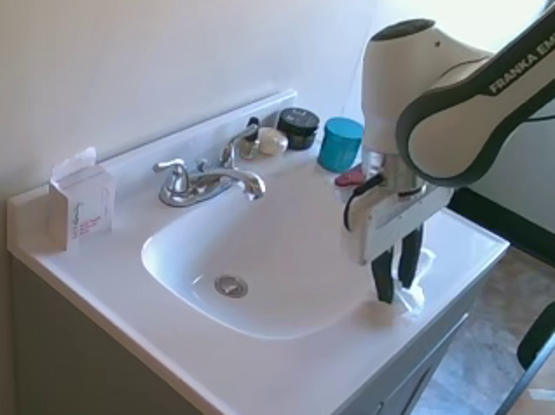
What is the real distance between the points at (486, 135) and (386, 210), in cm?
19.3
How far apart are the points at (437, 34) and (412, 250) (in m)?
0.284
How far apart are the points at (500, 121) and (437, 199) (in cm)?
26.6
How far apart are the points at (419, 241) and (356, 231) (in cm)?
15.2
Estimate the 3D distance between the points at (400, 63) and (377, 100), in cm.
4.5
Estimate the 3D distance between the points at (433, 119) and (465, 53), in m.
0.117
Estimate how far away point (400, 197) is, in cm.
81.6
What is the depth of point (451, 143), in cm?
64.1
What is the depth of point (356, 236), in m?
0.798
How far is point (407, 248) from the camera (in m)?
0.906
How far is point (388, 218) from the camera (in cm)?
82.5
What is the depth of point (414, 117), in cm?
65.9
